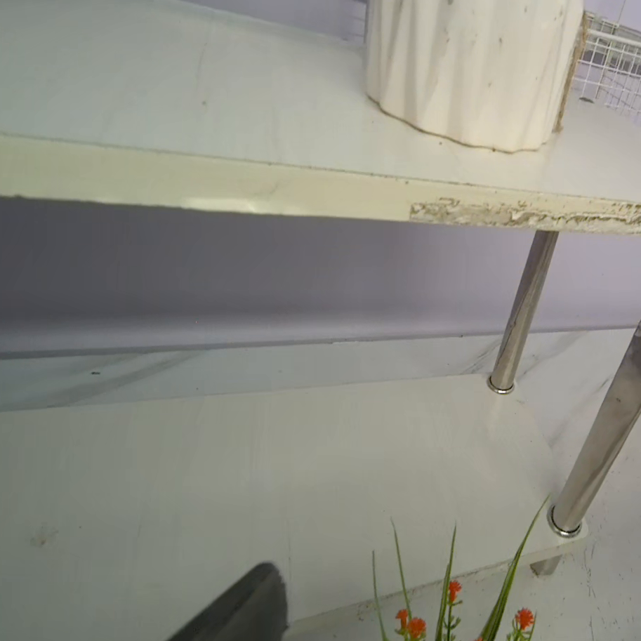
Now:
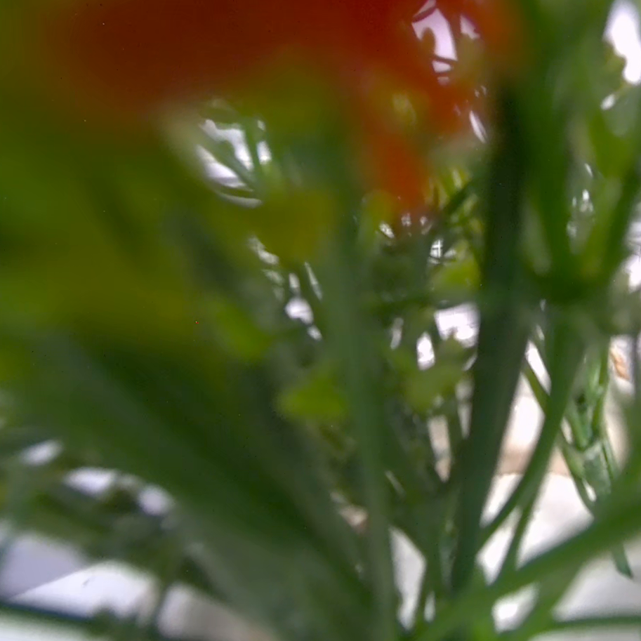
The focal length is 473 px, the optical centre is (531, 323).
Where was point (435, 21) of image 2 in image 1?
out of view
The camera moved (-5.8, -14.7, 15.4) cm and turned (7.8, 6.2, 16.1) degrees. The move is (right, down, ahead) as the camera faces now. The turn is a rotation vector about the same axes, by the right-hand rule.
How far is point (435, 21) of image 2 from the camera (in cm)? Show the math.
Match in image 1: out of view, so can't triangulate
Estimated depth ≈ 6.6 cm
